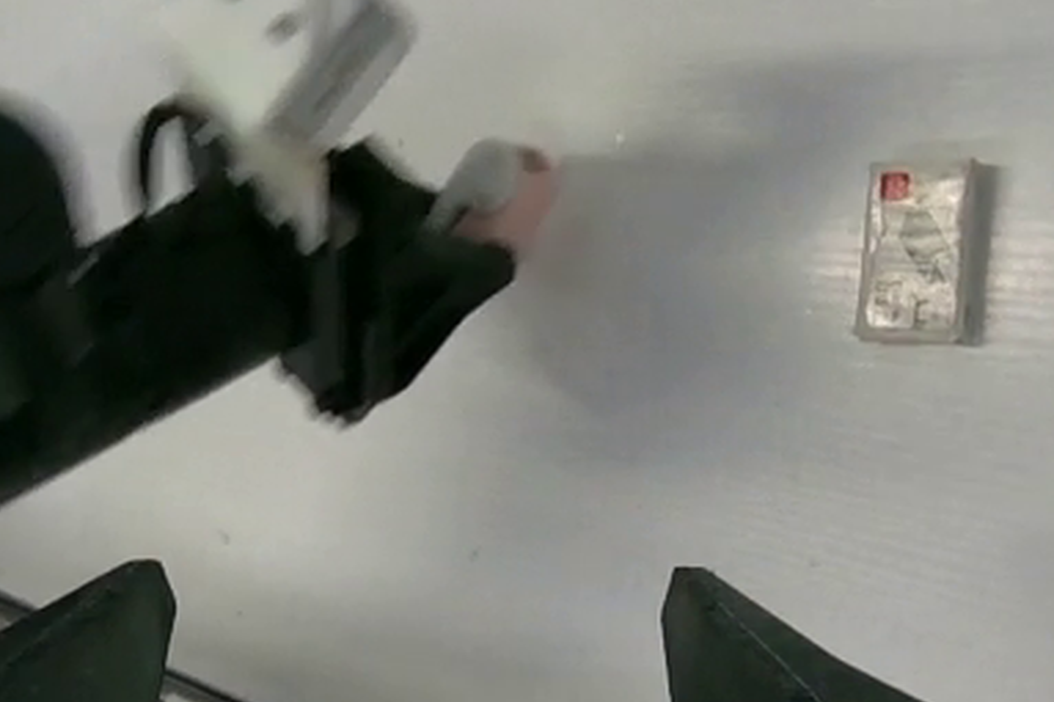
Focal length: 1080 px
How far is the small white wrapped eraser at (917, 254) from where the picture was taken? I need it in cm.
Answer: 32.3cm
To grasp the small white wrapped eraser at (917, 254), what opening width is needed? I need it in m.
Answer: 0.037m
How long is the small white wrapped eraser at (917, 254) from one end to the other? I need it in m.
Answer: 0.055m
